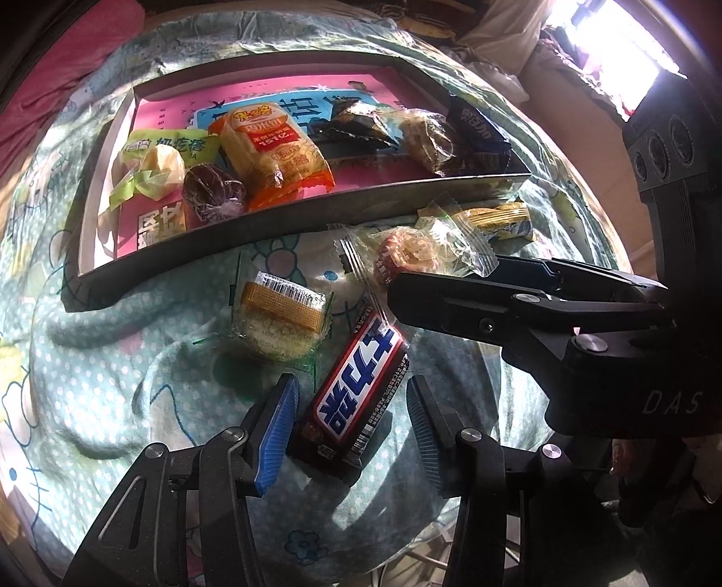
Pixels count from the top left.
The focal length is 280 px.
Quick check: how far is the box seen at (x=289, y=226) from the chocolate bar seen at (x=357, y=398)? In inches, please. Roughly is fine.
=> 3
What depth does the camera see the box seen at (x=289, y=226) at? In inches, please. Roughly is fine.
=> 5
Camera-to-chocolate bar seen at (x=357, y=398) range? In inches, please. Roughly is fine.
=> 4
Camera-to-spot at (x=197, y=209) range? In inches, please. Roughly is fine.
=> 4
